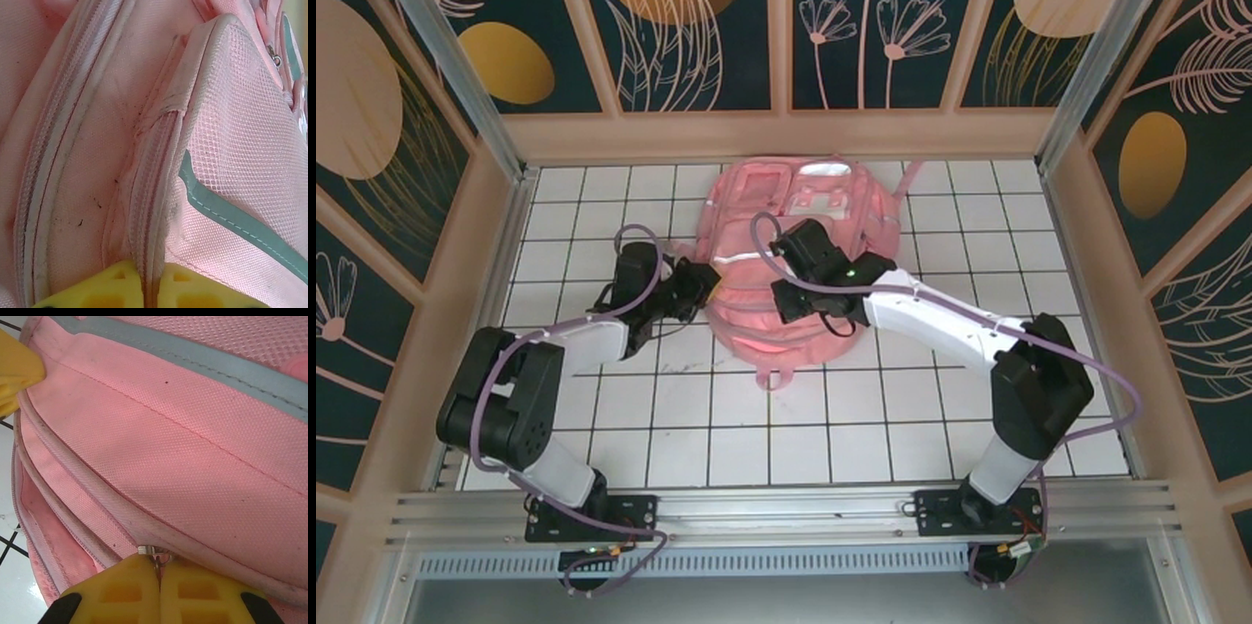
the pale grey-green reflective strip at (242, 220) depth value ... 11.8 centimeters
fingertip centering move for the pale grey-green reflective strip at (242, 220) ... 3.8 centimeters to the right / 0.2 centimeters up
